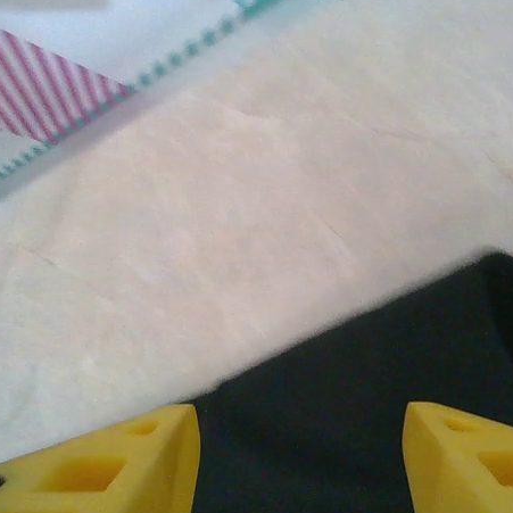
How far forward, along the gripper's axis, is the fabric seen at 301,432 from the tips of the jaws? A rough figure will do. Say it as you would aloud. Fifty-eight millimetres
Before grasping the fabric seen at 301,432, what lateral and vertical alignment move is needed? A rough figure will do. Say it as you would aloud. Right: two millimetres, down: sixty-five millimetres
